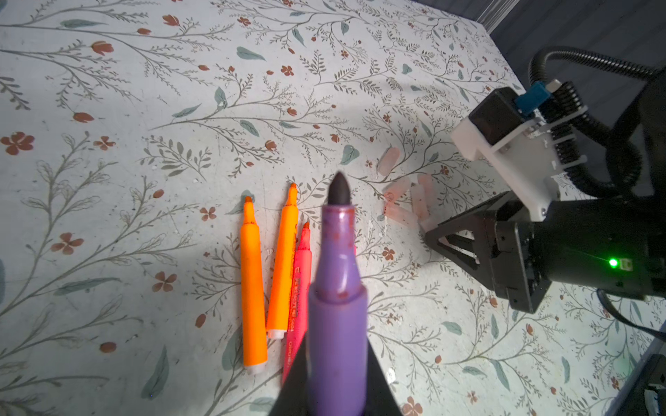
**Question:** Which is further off, point <187, 323> or point <501, 391>?
**Answer:** point <501, 391>

**Question:** So how far away from us is point <430, 336> in this picture, in millimeters?
**Answer:** 221 millimetres

**Question:** Is distance camera to point <389, 316> smaller than 300 millimetres? True or false?
**Answer:** true

**Question:** What depth would a depth sensor at the camera report for point <423, 321>, in millimeters?
**Answer:** 224 millimetres

**Question:** Looking at this photo, what's the depth of point <180, 154>, in millimeters?
**Answer:** 197 millimetres

**Question:** Let me know the depth of point <410, 289>. Give it in millimeters.
**Answer:** 232 millimetres

**Question:** Between point <423, 321> and point <389, 316>, how far is it, in millimeters?
**Answer:** 38 millimetres

